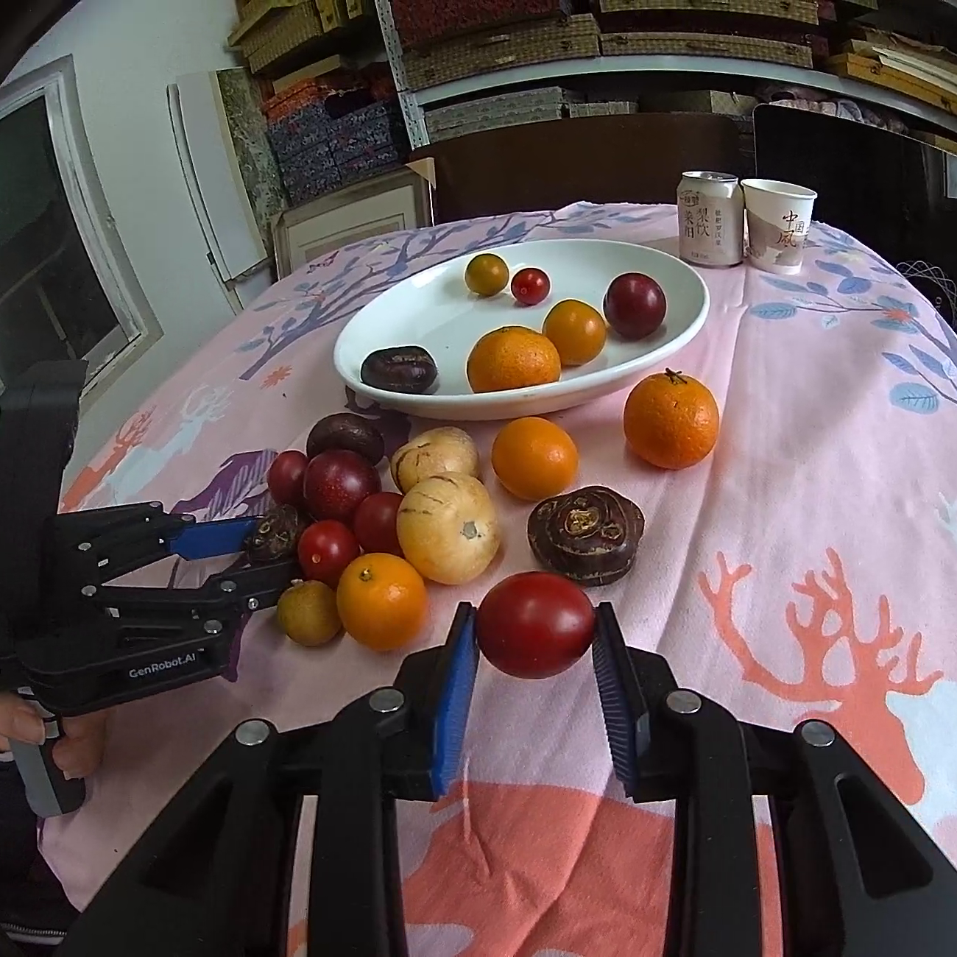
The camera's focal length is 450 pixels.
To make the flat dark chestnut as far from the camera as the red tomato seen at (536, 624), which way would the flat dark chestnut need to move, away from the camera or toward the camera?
toward the camera

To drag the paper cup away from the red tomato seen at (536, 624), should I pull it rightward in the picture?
yes

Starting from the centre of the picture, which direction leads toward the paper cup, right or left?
right

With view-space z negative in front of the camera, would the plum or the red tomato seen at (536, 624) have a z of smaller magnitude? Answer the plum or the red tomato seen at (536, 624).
the red tomato

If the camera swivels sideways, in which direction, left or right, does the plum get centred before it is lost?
right

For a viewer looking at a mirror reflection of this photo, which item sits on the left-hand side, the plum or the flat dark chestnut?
the plum

